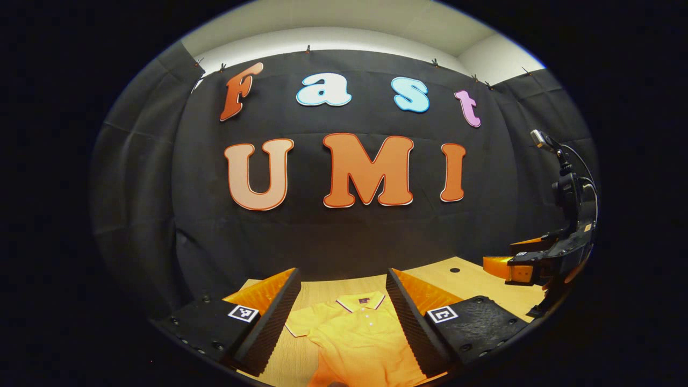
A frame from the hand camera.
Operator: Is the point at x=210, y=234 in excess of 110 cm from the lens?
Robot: No
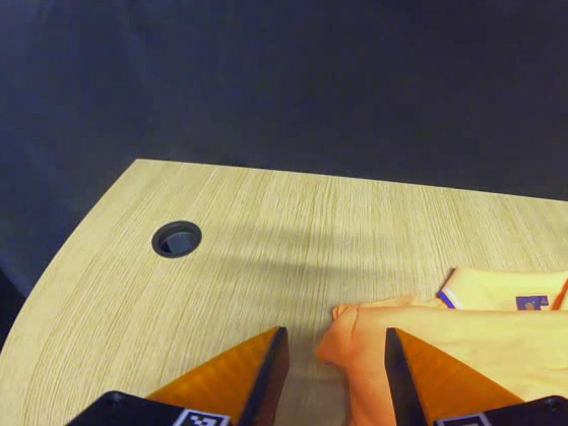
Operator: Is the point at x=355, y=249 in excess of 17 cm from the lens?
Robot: Yes
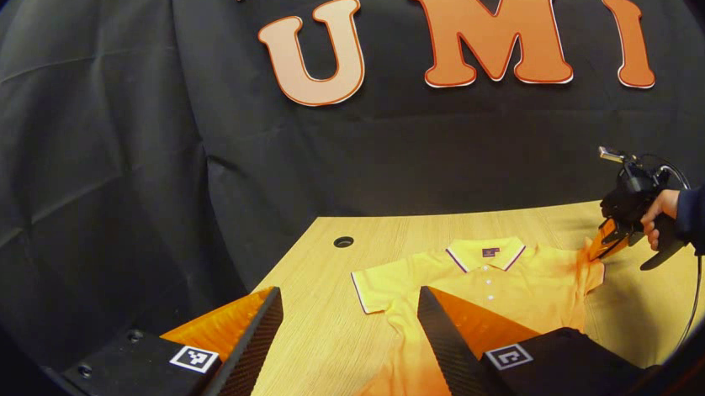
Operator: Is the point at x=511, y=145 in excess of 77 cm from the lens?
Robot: No
